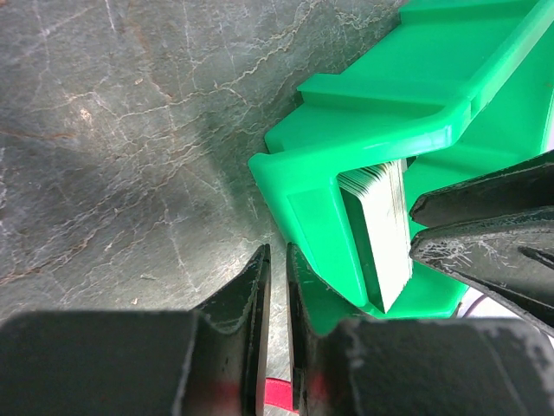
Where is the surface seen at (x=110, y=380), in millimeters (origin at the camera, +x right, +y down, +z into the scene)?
(-15, 15, 30)

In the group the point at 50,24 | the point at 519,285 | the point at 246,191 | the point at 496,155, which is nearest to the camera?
the point at 50,24

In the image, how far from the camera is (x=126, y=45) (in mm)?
105

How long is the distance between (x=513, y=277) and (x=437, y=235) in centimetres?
3.1

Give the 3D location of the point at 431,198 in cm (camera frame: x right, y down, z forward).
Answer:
(6.4, -0.4, 14.4)

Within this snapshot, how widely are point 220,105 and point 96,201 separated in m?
0.058

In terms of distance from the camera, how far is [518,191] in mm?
131

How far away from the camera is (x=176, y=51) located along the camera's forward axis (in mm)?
117

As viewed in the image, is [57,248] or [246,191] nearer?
[57,248]

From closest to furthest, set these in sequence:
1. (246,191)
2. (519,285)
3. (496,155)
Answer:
(519,285)
(246,191)
(496,155)

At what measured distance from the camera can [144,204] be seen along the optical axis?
0.125 metres

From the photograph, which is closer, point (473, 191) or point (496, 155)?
point (473, 191)

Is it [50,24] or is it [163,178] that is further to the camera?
[163,178]

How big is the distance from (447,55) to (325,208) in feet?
0.274

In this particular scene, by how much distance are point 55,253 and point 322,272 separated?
0.108 meters

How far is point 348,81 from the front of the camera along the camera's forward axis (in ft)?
0.485

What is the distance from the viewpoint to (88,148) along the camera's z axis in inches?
4.21

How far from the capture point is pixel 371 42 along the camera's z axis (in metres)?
0.190

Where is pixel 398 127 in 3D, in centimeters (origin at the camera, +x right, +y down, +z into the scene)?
(3.8, -2.6, 10.9)

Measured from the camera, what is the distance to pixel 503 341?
3.2 cm

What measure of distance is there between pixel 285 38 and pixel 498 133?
0.163m

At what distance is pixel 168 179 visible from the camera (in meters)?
0.129

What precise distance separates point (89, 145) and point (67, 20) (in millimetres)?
35
